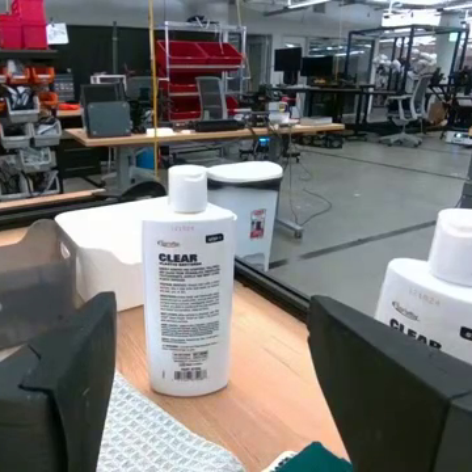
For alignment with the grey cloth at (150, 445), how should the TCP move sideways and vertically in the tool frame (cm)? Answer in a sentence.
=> Move 3 centimeters left and 18 centimeters down to align with the grey cloth at (150, 445).
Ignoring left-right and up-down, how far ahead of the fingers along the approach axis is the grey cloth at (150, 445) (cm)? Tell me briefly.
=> Roughly 12 centimeters.
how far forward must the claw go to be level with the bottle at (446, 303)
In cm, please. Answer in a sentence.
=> That'd be 7 centimeters.
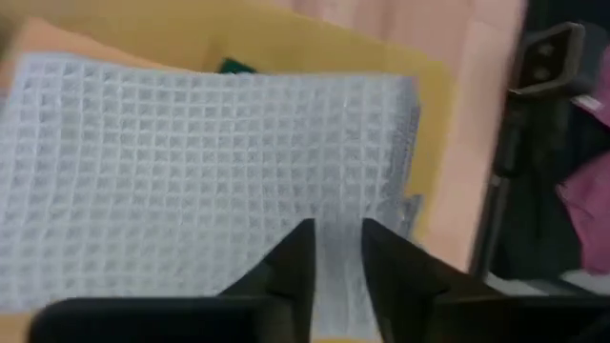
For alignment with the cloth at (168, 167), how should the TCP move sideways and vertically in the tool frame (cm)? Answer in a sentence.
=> Move 7 centimeters left and 1 centimeter up to align with the cloth at (168, 167).
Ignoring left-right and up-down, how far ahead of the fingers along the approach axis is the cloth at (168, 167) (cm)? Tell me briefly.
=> Roughly 3 centimeters.
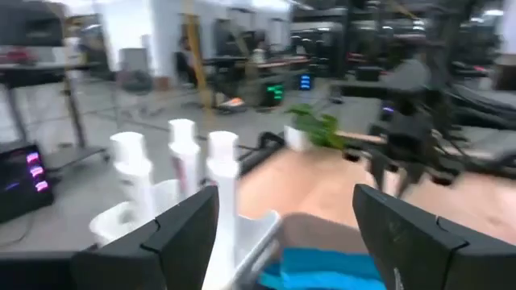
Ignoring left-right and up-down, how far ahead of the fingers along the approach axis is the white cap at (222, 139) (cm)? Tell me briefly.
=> Roughly 17 centimeters.
